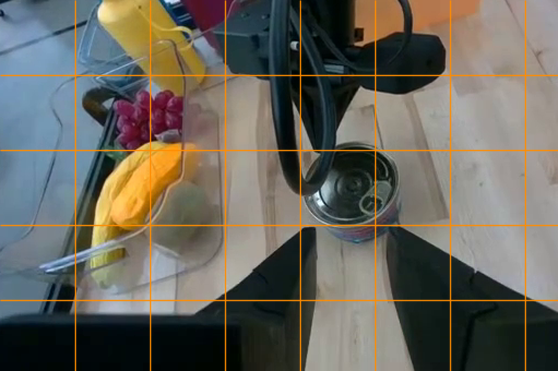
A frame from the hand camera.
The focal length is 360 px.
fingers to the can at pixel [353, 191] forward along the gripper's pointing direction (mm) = 178
